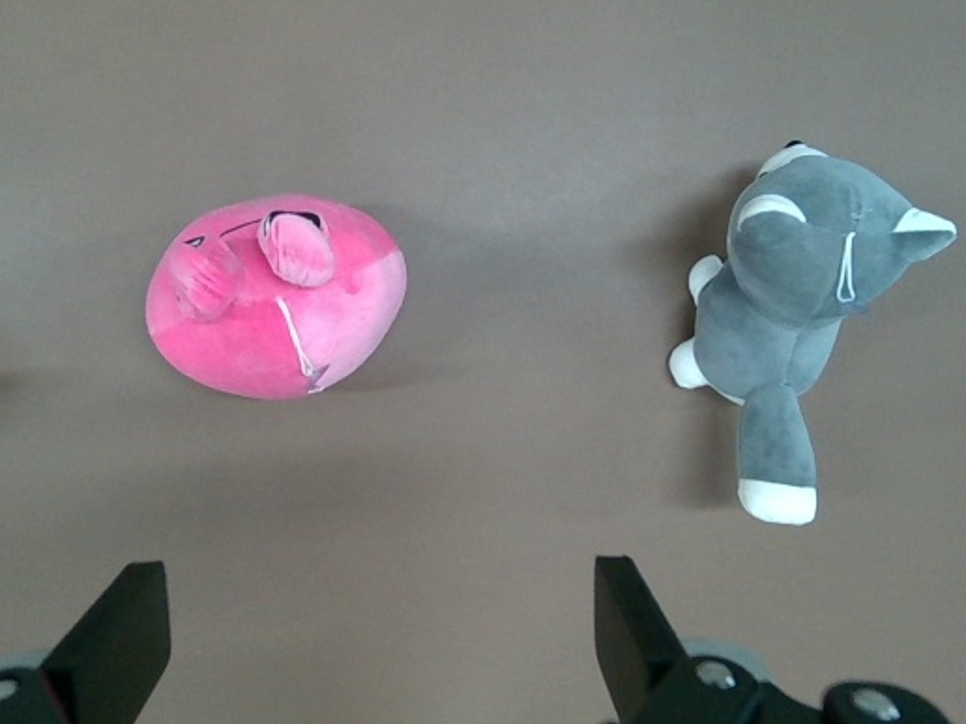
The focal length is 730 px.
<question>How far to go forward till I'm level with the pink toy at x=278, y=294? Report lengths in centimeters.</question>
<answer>30.0</answer>
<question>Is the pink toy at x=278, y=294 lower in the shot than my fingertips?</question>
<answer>no</answer>
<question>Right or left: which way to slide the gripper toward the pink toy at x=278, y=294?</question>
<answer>left</answer>
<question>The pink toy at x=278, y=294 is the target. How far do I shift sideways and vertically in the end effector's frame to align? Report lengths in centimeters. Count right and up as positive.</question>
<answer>(-8.2, 3.4)</answer>
